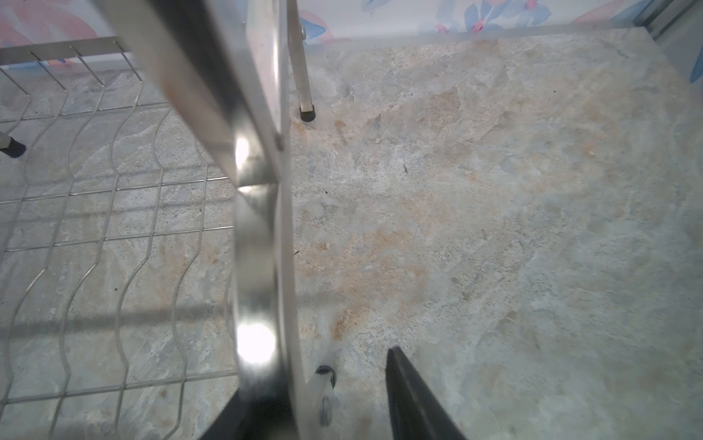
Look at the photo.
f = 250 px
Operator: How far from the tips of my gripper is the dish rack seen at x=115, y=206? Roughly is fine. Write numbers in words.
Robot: Twenty-five centimetres
